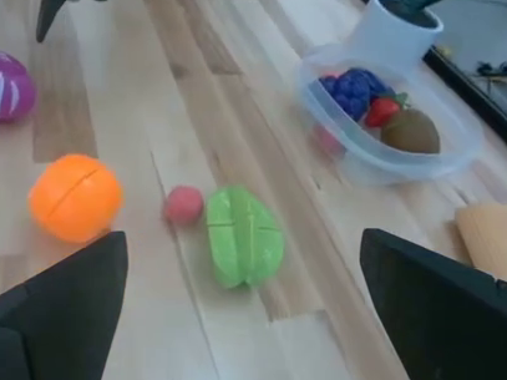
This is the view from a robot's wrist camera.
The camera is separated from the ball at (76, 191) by 227 millimetres.
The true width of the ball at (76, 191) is 49 millimetres.
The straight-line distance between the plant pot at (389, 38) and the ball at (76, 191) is 427 millimetres.
